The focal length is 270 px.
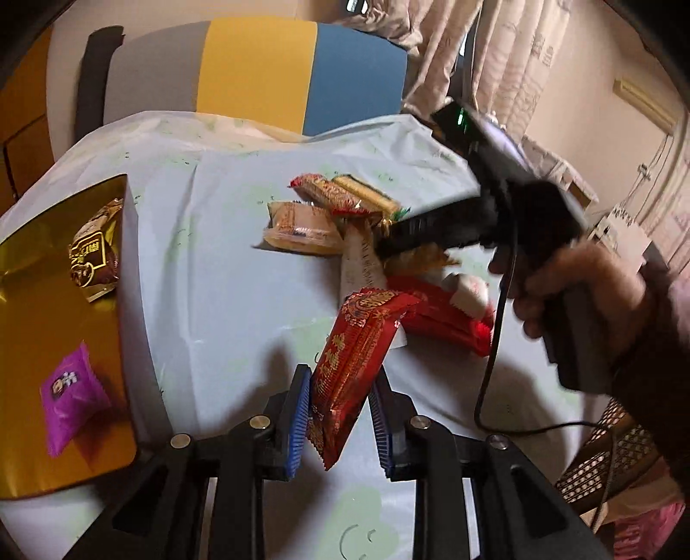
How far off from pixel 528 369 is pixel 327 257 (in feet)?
0.785

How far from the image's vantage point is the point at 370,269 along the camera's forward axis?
0.226 metres

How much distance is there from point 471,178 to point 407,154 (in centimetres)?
22.0

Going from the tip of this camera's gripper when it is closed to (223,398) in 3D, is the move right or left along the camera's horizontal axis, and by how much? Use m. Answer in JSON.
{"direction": "left", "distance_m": 0.072}

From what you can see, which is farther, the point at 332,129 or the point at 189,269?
the point at 332,129

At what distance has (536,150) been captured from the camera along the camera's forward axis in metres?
1.195

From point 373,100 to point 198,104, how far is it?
0.634 metres

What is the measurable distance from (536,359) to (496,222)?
197 millimetres

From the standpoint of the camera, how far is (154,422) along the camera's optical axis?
0.330ft

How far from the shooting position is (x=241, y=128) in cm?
70.2

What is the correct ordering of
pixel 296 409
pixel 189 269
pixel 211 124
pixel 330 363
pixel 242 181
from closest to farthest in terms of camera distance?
pixel 296 409 < pixel 330 363 < pixel 189 269 < pixel 242 181 < pixel 211 124

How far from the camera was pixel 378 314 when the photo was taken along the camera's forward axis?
103 millimetres

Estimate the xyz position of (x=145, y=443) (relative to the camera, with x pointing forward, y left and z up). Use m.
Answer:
(0.078, 0.082, -0.060)

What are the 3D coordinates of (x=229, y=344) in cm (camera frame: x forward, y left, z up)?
(17.0, 7.5, -3.0)

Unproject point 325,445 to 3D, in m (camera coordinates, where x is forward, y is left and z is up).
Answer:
(0.096, 0.005, -0.059)

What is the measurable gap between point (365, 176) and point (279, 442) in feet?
1.336

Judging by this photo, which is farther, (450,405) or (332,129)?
(332,129)

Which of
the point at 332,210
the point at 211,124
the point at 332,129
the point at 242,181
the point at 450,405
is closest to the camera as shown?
the point at 450,405

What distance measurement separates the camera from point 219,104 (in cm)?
63.7

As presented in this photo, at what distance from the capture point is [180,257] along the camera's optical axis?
206mm

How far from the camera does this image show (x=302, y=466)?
13.2cm

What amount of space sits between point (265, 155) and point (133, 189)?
8.37 inches

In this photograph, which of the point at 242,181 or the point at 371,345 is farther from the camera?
the point at 242,181

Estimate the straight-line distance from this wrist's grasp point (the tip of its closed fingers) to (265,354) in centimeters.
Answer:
6.5

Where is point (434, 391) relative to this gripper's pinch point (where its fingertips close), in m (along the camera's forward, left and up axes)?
(0.054, -0.073, -0.035)

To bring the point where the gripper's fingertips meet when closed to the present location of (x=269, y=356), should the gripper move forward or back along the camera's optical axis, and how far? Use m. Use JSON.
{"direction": "forward", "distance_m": 0.042}

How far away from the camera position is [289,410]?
0.082 meters
